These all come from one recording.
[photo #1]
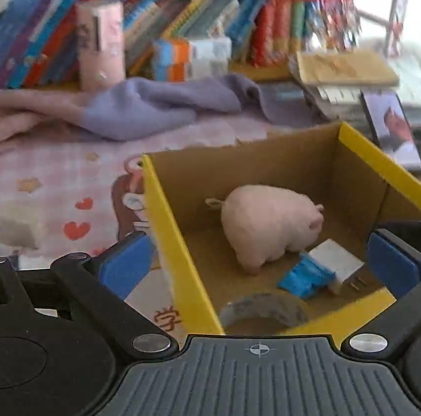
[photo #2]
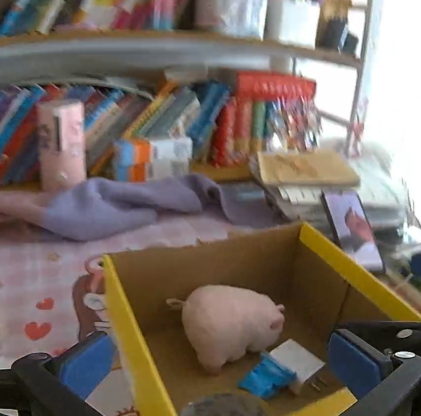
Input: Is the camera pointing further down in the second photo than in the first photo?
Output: no
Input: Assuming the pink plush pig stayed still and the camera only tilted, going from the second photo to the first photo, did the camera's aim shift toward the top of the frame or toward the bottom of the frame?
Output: toward the bottom of the frame
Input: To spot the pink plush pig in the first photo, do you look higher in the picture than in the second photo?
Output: yes
